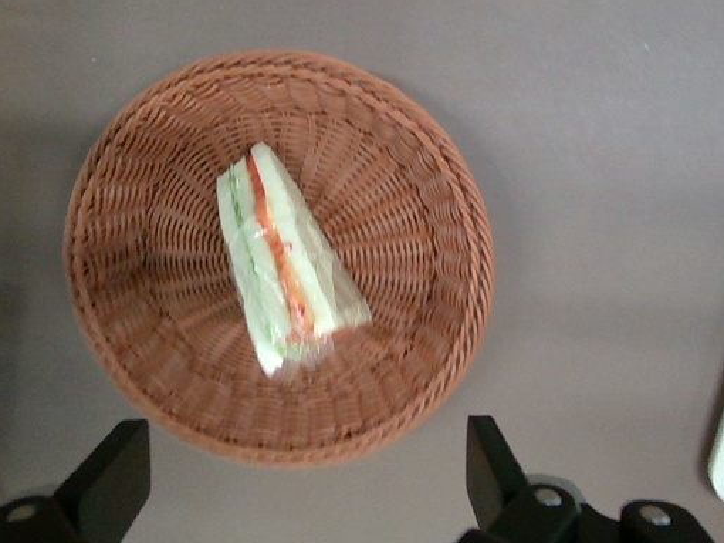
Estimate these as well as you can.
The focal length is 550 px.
Suppose two copies of the round reddish-brown basket at pixel (144, 218) slid sideways at the same speed in opposite directions. Which way, left or right, is the one that exits the photo last going?
[A] right [B] left
A
Viewed in portrait after an anticlockwise quarter-turn, does the round reddish-brown basket at pixel (144, 218) lie toward the top or bottom?
[A] top [B] bottom
B
